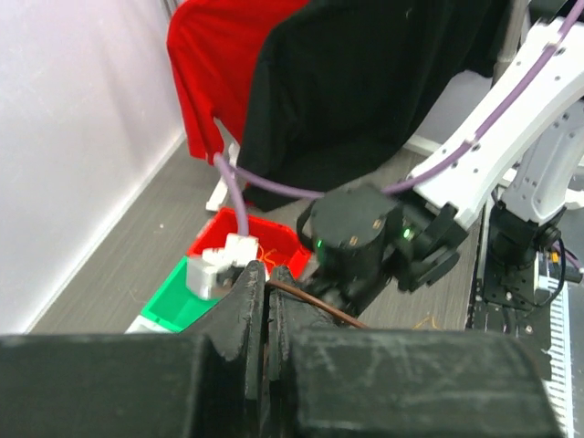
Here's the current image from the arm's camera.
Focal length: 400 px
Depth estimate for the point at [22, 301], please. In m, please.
0.69 meters
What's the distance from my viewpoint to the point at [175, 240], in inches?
31 inches
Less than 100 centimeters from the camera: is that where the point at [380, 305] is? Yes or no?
yes
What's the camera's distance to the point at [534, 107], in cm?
33 centimeters
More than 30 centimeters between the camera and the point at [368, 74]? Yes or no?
yes
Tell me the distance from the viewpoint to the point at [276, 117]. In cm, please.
64 centimeters
